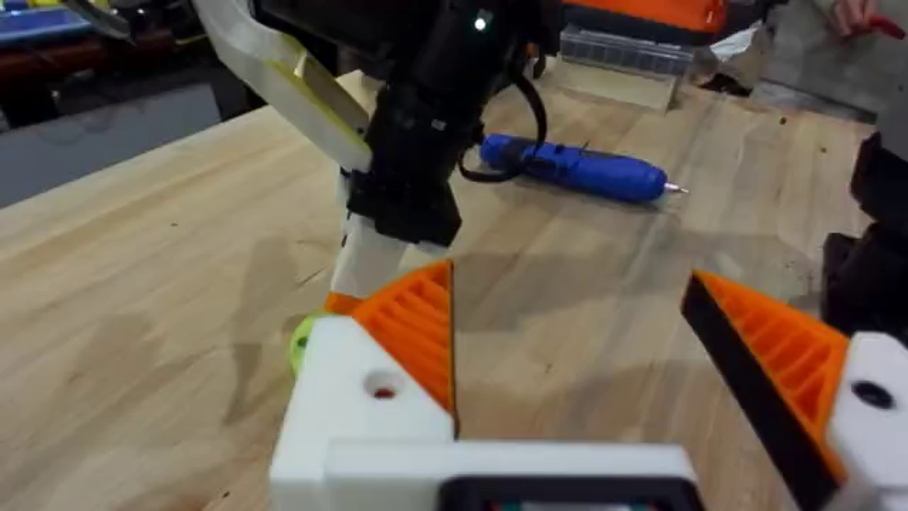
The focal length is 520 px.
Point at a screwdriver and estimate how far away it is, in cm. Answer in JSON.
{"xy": [613, 176], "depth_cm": 54.9}
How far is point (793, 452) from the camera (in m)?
0.113
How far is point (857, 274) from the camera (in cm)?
41.7
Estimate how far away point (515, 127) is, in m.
0.722
